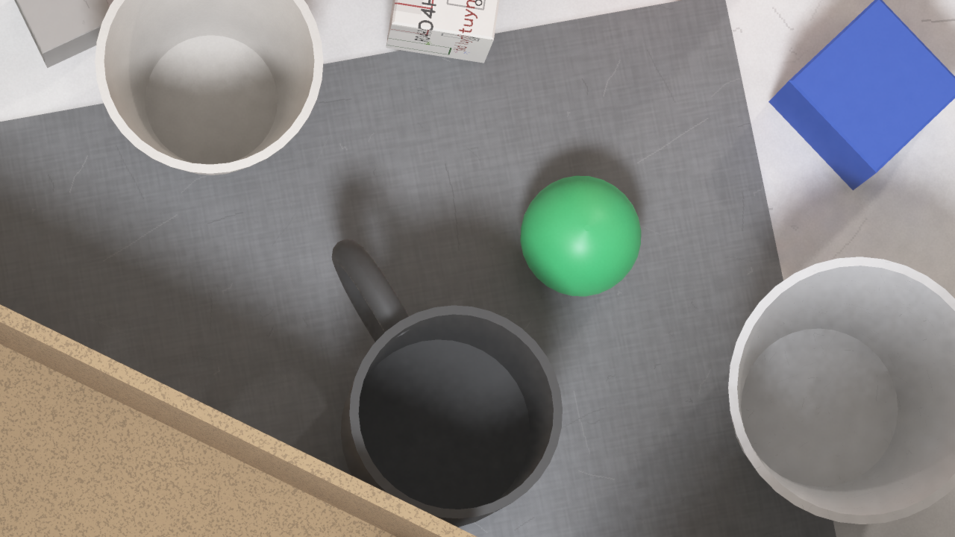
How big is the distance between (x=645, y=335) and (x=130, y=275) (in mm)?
186

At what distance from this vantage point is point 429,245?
1.135 metres

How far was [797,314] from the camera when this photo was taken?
1110mm

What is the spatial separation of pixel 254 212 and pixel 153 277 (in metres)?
0.043

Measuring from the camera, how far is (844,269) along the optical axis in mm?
1066

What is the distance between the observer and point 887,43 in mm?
1111

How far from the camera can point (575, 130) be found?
1.144m

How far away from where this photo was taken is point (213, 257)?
112.8 centimetres

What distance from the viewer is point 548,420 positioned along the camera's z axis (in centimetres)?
105.8

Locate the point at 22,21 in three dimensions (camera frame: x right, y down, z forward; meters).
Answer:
(-0.164, -0.089, 1.134)

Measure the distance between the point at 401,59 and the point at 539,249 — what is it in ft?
0.307

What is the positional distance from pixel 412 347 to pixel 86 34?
0.524ft

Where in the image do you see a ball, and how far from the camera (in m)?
(580, 236), 1.096 m

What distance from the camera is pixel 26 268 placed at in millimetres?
1123

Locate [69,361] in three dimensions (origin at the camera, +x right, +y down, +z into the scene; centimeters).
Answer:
(-13.3, 3.0, 102.8)
